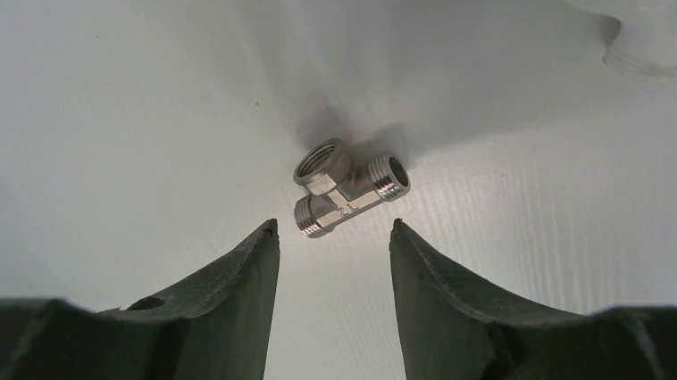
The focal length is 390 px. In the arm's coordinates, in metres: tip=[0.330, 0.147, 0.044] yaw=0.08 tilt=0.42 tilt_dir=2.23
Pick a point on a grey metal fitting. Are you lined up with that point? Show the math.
Grey metal fitting: pixel (347, 191)
Where the gripper would land: (343, 204)
Offset right in the image ≈ 0.001 m
Offset up in the image ≈ 0.006 m
Image right, in the arm's axes = (cos(yaw), sin(yaw)) = (cos(0.08), sin(0.08)) = (0.997, 0.080)
Image up, in the arm's axes = (-sin(yaw), cos(yaw)) = (-0.080, 0.997)
Move = offset right · image right + offset up · image up = 0.001 · (0.997, 0.080) + 0.006 · (-0.080, 0.997) = (0.001, 0.006) m
Target = tip + move = (0.330, 0.147) + (0.001, 0.006) = (0.331, 0.153) m
Distance to move = √(0.001² + 0.006²) = 0.006 m
Lined up (within 0.02 m)? 0.006 < 0.02, so yes
